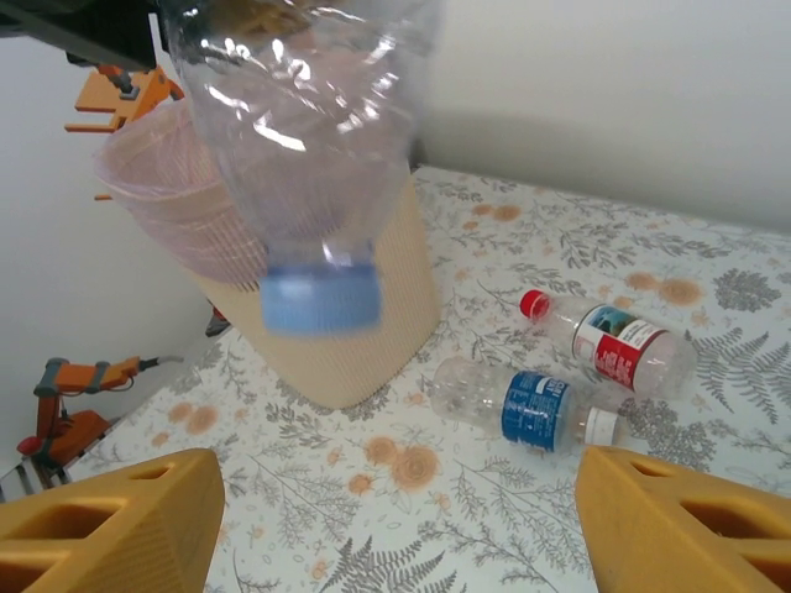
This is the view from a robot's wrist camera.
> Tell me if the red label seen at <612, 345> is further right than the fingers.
yes
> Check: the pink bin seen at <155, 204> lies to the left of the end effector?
yes
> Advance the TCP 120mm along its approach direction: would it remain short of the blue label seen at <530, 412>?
yes
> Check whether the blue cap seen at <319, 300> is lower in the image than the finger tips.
no
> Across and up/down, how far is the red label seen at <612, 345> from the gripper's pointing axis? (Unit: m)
right 0.191; down 0.158
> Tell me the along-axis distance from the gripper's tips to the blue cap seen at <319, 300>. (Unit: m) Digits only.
0.037
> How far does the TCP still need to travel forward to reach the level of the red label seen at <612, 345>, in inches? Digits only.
11.8
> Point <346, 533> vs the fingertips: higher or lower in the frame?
lower
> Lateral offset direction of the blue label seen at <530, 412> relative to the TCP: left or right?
right
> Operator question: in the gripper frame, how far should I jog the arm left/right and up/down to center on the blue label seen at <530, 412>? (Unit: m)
right 0.113; down 0.198
